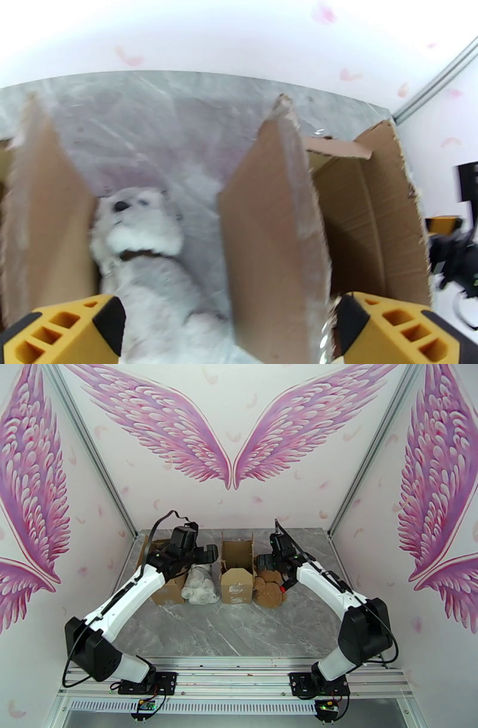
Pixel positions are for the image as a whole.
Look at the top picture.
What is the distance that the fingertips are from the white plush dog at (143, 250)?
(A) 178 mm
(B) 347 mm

A

